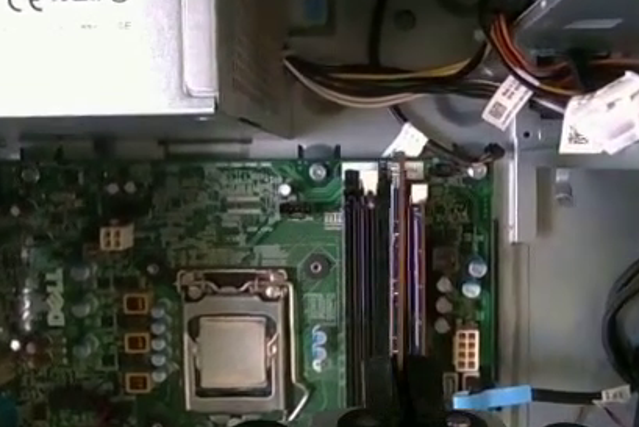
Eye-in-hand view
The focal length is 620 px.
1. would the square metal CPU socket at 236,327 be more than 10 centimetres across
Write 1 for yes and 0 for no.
0
